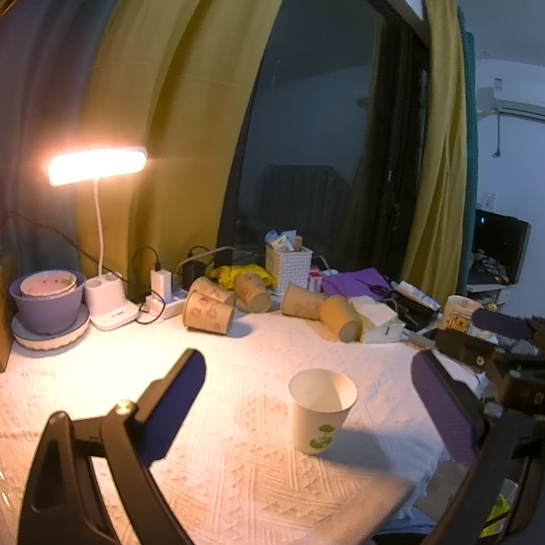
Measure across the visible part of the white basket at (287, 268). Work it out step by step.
Real size ≈ 11.4 cm
Opposite edges: (266, 269), (309, 272)
Apparent size = √((309 - 266)² + (272 - 269)²) = 43 px
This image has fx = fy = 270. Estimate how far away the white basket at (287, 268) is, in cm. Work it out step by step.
Distance from the camera = focal length × real size / apparent size = 270 × 11.4 / 43 = 71.6 cm
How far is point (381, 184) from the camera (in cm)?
119.1
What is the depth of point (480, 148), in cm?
168.6
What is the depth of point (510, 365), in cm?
11.1
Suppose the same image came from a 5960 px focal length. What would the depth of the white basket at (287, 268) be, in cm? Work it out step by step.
Distance from the camera = focal length × real size / apparent size = 5960 × 11.4 / 43 = 1580.1 cm
